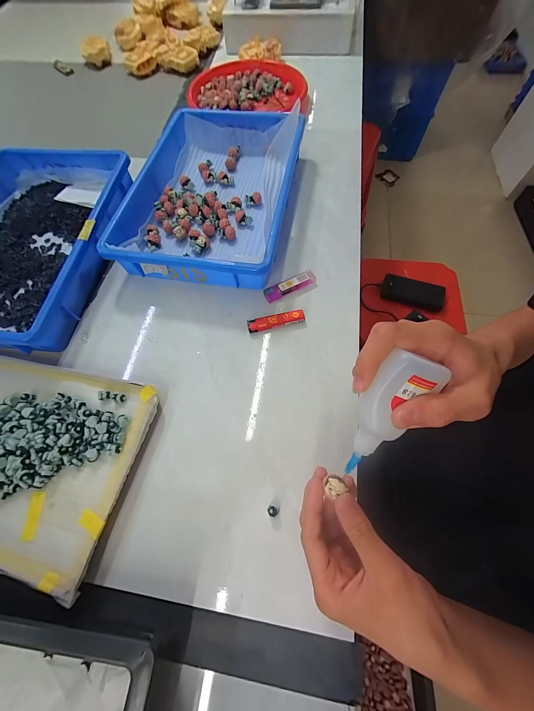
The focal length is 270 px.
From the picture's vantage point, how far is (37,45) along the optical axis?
0.822 meters

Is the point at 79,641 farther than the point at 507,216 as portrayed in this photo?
No

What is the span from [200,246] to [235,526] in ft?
1.274

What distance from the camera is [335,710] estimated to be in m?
0.226

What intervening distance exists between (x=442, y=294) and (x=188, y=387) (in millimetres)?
724

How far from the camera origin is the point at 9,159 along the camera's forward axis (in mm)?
480

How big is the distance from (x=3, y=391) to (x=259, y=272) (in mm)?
366

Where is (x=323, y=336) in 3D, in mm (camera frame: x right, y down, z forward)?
(78, -27, 368)

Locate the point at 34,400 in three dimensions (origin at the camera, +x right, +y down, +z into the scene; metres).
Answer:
(-0.294, 0.057, 0.340)

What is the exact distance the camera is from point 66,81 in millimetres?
776

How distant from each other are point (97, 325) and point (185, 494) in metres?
0.265

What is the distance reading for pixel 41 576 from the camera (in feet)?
0.829

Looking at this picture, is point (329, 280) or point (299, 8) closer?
point (329, 280)

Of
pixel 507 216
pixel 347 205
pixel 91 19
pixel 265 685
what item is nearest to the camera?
pixel 265 685

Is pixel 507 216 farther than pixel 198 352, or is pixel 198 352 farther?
pixel 507 216

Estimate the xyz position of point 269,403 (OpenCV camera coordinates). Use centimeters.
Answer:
(0.3, 6.0, 33.5)

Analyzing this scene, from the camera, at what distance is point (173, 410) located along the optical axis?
33.0cm

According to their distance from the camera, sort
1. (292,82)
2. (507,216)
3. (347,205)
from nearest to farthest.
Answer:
(347,205), (292,82), (507,216)

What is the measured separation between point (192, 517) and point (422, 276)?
800 mm

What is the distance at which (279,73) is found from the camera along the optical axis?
2.117ft

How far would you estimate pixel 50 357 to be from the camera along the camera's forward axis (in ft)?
1.229

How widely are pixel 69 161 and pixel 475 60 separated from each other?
1.848 meters

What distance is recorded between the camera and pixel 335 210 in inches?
18.90
